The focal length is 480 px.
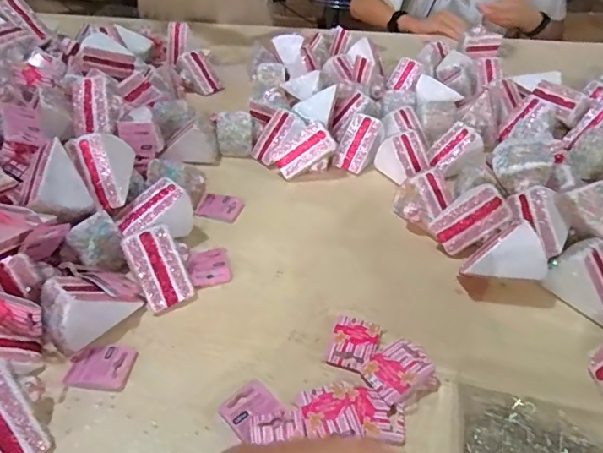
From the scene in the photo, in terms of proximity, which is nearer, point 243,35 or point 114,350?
point 114,350

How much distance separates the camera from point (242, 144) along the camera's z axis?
2.338ft

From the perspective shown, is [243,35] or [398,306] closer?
[398,306]

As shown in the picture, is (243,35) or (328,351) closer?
(328,351)

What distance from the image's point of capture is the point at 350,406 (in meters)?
0.424

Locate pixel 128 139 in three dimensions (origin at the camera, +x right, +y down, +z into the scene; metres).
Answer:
(-0.230, -0.117, 0.636)

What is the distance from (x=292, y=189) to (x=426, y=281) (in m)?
0.230

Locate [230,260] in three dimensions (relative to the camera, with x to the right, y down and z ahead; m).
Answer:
(-0.082, 0.040, 0.557)

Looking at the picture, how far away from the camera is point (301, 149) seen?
2.192 ft

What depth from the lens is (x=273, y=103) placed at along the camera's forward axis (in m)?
0.766

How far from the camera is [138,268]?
49.2 cm

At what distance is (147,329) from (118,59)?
49.9 centimetres

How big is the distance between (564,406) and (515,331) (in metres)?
0.084

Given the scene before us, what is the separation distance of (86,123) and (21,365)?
1.064 feet

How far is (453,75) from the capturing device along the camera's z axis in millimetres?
853

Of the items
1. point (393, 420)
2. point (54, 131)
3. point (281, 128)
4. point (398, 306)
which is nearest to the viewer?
point (393, 420)

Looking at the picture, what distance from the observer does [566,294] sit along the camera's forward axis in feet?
1.731

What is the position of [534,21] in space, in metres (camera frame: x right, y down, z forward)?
(0.591, -0.520, 1.210)

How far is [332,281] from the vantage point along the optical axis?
541mm

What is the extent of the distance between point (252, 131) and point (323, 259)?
0.828 ft

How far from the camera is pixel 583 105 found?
75.7 centimetres

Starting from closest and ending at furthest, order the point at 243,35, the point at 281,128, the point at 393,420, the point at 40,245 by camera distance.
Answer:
the point at 393,420
the point at 40,245
the point at 281,128
the point at 243,35

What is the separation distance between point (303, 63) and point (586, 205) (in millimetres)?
536
